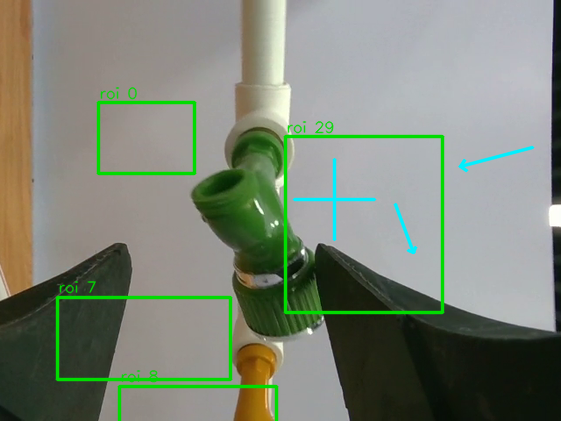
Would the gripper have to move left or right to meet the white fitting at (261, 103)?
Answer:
right
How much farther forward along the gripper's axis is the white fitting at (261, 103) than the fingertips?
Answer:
10.7 cm
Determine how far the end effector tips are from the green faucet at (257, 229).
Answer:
3.2 cm
